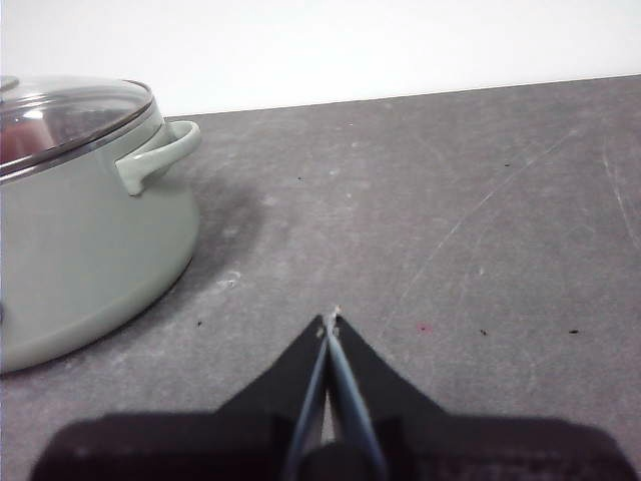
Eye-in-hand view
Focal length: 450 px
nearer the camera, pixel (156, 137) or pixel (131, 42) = pixel (156, 137)
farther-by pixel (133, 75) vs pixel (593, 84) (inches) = 5.2
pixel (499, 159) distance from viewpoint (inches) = 19.1
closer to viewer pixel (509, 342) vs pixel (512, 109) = pixel (509, 342)
